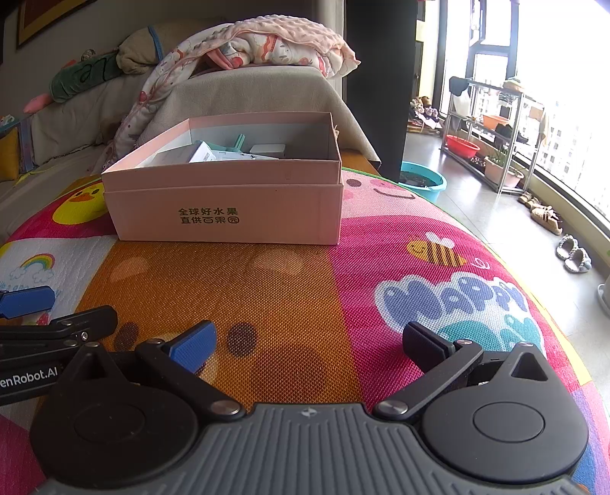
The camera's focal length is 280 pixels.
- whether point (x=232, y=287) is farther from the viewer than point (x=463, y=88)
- no
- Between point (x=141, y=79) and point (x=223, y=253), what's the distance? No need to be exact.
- 1048 millimetres
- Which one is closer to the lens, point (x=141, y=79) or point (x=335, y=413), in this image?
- point (x=335, y=413)
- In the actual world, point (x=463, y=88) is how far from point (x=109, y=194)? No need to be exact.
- 2607 millimetres
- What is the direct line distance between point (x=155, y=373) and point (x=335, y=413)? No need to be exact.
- 52 millimetres
